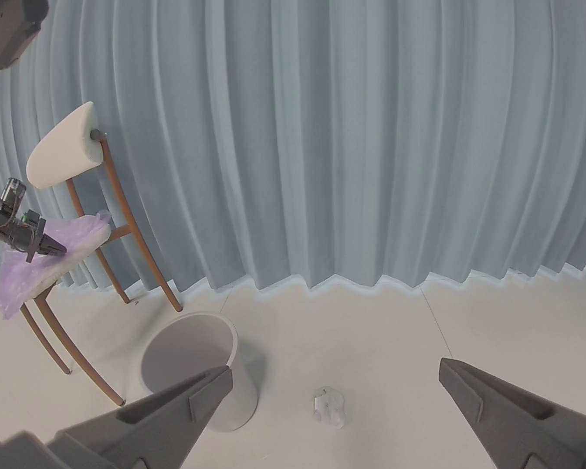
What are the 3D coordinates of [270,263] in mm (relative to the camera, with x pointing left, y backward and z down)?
(86, -855, 108)

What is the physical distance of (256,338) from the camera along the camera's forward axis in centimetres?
70.1

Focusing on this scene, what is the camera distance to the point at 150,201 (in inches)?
30.40

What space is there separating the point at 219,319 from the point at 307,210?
39.6 centimetres

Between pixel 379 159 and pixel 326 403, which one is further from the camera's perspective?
pixel 379 159

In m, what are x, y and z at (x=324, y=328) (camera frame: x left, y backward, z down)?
(-0.095, -0.686, 0.305)

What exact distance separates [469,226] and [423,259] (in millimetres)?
204

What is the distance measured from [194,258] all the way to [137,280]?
0.351 metres

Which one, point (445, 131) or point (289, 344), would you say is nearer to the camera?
point (445, 131)

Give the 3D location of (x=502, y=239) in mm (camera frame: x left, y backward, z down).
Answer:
(-764, -606, 0)

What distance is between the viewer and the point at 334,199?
0.735 meters

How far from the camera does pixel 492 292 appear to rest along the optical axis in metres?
0.637

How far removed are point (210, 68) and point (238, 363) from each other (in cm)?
79.0

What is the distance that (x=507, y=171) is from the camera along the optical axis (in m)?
0.509

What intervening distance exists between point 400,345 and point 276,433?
16.78 inches

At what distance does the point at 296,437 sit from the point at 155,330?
662 millimetres

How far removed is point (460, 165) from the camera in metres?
0.561

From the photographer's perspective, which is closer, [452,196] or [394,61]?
[394,61]

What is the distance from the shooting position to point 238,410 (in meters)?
0.430

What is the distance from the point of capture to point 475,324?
1.789 feet

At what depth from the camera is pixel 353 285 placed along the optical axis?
33.13 inches
